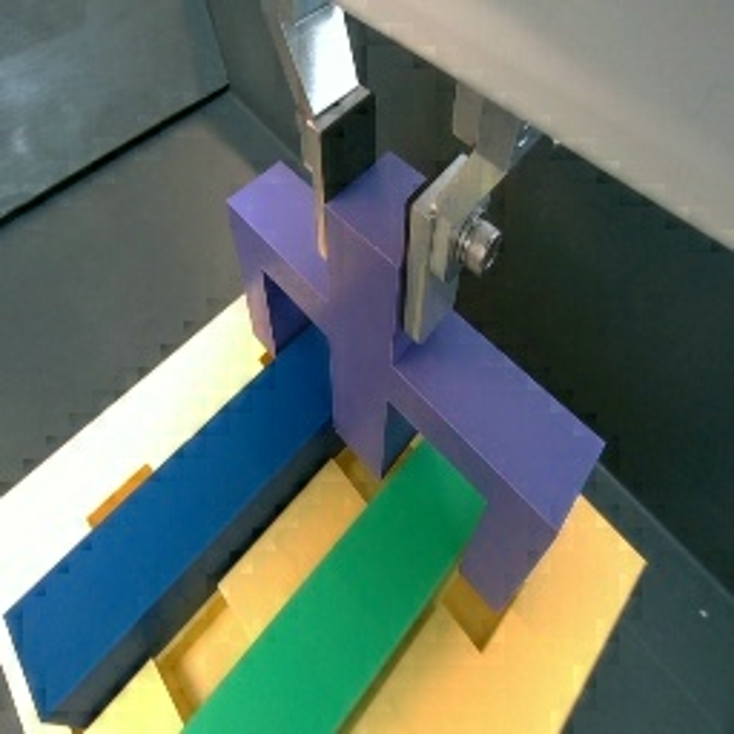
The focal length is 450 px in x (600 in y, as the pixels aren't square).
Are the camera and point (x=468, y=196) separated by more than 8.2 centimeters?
Yes.
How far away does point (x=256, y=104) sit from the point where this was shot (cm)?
42.9 centimeters.
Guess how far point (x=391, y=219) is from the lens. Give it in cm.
13.4 centimeters.
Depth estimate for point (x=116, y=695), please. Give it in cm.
18.3 centimeters.
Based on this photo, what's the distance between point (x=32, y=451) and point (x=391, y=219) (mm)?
274 millimeters.
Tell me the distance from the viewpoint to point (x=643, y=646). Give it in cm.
24.1 centimeters.
